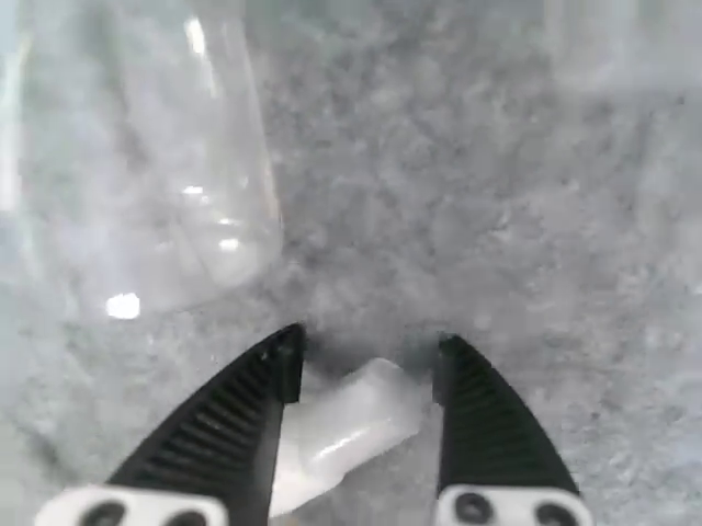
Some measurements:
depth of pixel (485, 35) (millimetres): 111
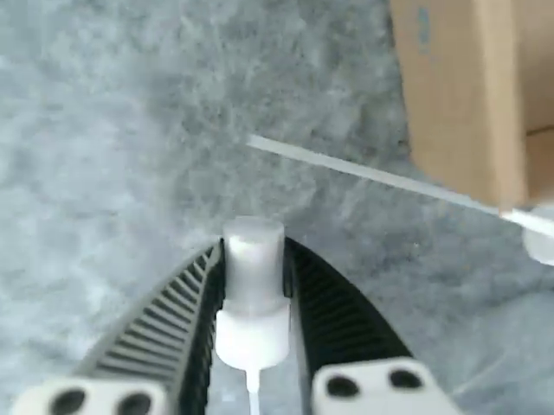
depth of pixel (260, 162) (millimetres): 120
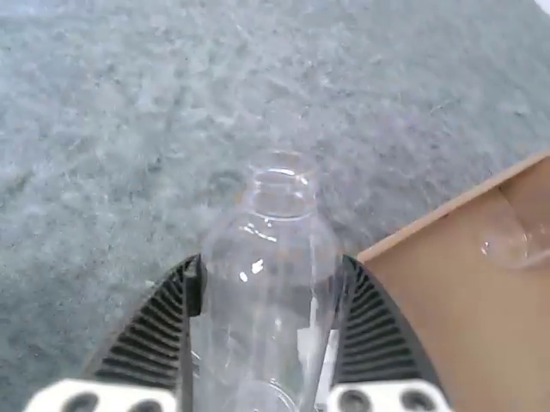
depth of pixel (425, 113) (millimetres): 302
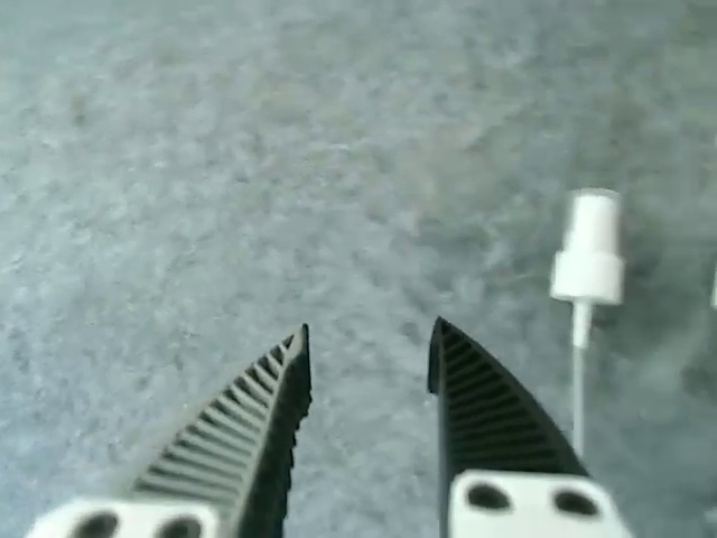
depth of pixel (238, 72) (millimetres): 222
